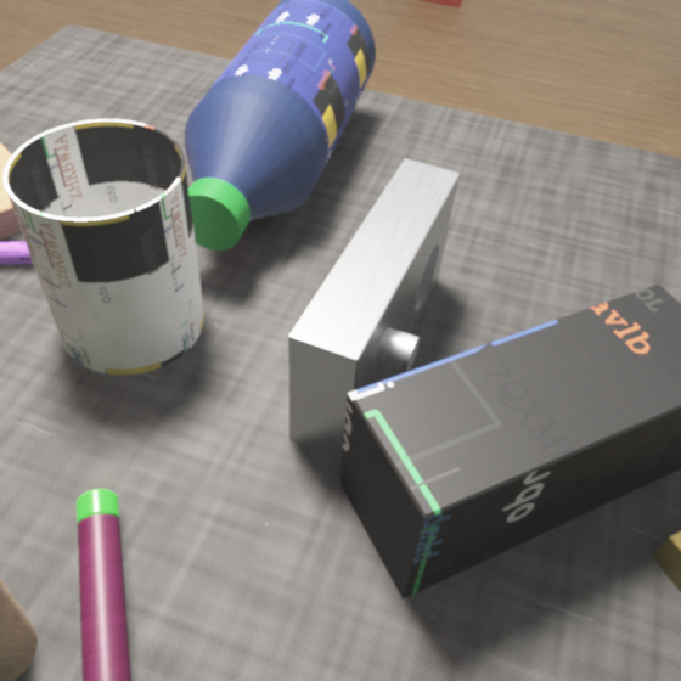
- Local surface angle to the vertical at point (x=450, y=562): 0°
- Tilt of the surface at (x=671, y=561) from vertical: 0°
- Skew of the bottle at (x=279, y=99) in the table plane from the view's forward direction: 12°
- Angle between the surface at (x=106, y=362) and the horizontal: 89°
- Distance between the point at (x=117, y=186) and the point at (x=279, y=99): 0.084 m
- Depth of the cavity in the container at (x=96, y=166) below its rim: 0.076 m
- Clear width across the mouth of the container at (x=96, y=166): 0.061 m
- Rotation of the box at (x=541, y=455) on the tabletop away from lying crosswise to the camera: 26°
